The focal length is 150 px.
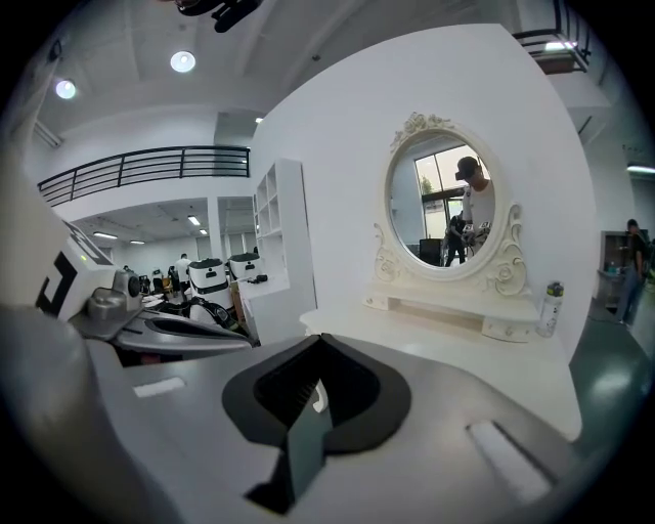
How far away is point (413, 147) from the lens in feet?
1.79

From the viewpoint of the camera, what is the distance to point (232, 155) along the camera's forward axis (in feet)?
9.52

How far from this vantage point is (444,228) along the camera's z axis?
53.4 centimetres

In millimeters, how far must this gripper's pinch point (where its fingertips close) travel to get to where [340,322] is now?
566

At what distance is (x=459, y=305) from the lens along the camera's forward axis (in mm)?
414

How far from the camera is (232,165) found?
9.679 ft

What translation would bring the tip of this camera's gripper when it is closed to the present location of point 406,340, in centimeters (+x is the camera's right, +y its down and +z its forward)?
(27.1, 21.3, 33.2)

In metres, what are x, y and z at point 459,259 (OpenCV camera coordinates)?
(0.519, 0.001, 0.494)

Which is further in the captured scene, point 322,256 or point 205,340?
point 322,256

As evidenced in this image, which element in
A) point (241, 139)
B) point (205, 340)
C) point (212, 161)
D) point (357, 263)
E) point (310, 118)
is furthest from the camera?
point (241, 139)

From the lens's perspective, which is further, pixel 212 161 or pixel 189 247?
pixel 189 247

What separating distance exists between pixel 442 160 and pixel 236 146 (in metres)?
4.25

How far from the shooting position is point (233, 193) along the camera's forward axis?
9.641 ft

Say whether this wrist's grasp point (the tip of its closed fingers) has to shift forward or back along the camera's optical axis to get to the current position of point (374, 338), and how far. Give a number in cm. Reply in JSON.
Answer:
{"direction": "forward", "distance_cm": 38.0}

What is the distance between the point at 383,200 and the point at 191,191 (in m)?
3.63

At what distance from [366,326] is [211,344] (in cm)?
57.0

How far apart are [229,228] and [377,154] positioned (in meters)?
4.42

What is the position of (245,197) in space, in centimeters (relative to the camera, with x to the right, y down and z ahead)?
(-182.3, -140.3, 311.2)

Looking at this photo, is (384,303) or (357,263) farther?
(357,263)

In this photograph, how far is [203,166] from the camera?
252.4cm

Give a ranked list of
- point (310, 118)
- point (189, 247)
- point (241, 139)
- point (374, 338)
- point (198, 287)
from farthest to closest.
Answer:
point (189, 247), point (241, 139), point (198, 287), point (310, 118), point (374, 338)

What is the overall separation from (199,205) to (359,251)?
3.88 metres

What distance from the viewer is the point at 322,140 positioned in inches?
39.45

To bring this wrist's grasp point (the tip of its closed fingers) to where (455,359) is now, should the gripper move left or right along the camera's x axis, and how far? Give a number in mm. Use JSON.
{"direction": "right", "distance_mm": 356}

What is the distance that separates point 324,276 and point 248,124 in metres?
4.54

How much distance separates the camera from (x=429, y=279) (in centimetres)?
58.2

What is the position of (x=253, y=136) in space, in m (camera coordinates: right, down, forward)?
(-1.750, -2.954, 2.936)
